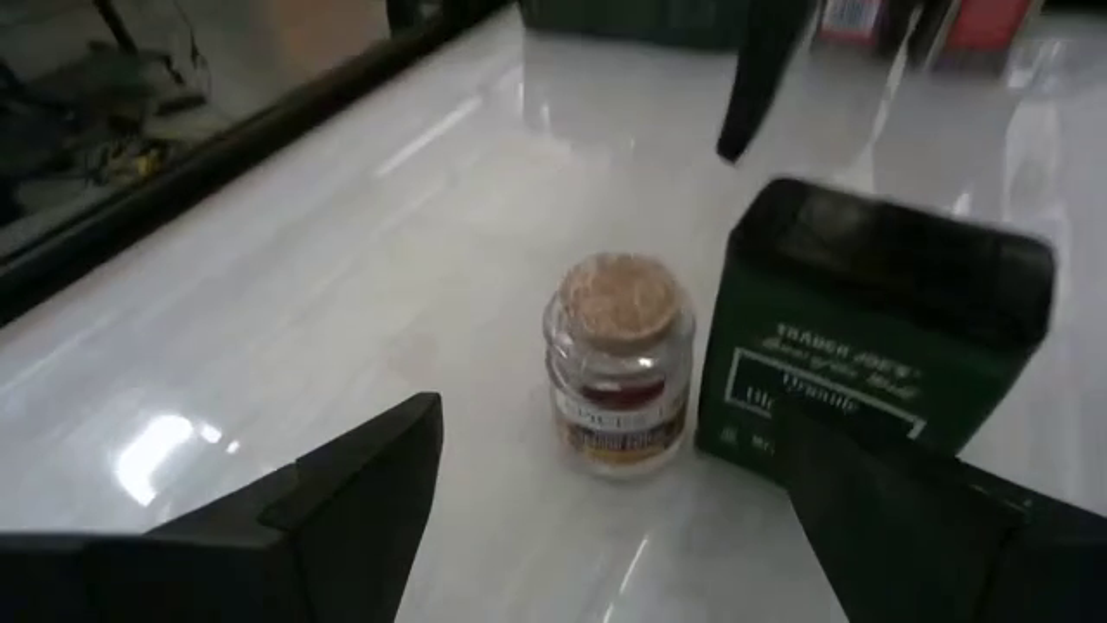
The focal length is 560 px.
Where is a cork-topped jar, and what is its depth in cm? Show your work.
Position in the image: (618, 362)
Endpoints: (545, 364), (692, 364)
Span in pixels = 692 - 545 = 147 px
Real span ≈ 3.8 cm
Depth = focal length × real span / span in pixels = 560 × 3.8 / 147 = 14.5 cm
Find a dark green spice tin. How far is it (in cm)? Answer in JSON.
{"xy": [874, 329], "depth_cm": 10.4}
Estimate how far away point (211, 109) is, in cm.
233.8
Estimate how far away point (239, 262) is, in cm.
26.4
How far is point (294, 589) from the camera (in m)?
0.059
